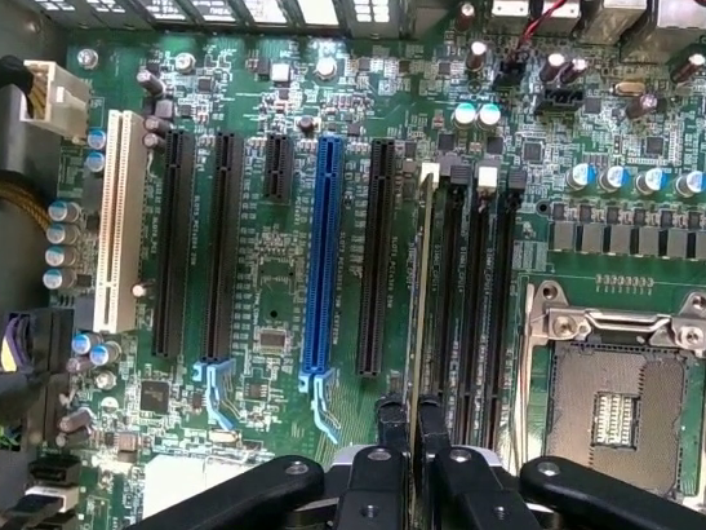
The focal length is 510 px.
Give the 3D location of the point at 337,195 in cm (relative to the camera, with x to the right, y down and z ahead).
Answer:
(-0.6, -2.6, 19.6)

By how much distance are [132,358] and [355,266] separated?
0.329ft

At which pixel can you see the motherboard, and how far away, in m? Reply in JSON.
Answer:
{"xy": [266, 307], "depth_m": 0.206}

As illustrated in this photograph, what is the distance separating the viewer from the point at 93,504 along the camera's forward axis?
0.212 meters

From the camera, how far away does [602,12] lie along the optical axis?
172 millimetres

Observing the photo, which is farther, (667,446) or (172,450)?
(172,450)

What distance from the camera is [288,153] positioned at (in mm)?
199

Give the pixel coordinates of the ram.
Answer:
(416,281)

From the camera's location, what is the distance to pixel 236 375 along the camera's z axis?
8.15 inches

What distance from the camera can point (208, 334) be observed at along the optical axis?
7.76 inches

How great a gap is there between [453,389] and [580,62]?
0.130 meters

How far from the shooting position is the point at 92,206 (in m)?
0.211

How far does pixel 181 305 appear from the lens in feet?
0.678

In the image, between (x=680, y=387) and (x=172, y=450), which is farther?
(x=172, y=450)

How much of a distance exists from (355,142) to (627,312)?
124mm

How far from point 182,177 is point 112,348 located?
7.5 centimetres

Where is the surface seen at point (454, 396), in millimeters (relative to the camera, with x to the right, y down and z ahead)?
(39, 51, 195)

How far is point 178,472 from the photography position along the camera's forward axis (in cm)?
20.1
